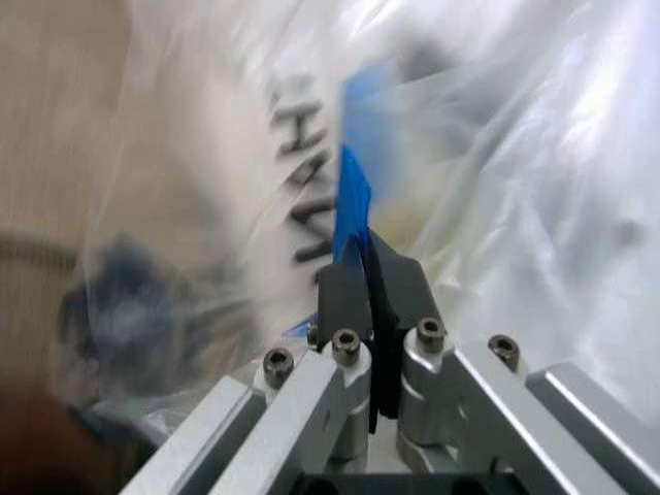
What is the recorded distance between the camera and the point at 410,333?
0.292 ft

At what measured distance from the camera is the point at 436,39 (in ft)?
0.80

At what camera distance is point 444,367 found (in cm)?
8.0

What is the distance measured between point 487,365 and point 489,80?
0.607 ft

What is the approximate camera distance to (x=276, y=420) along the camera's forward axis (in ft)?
0.20

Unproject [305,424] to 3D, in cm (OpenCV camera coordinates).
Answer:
(-0.4, 2.4, 6.2)

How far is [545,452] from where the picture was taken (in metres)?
0.06

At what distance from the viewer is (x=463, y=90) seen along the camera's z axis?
22.4 cm

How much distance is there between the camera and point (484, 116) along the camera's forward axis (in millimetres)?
215

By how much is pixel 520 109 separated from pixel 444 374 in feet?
0.57

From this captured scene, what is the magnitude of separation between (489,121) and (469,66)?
3.2cm

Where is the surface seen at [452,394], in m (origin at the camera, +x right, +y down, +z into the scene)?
(0.030, 0.025, 0.078)

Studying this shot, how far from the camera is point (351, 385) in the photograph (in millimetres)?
81

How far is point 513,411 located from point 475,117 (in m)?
0.19

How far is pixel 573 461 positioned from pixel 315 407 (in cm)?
4.4

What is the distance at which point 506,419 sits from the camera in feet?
0.20

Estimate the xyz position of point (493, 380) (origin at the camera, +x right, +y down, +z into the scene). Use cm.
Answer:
(3.4, 2.0, 6.8)
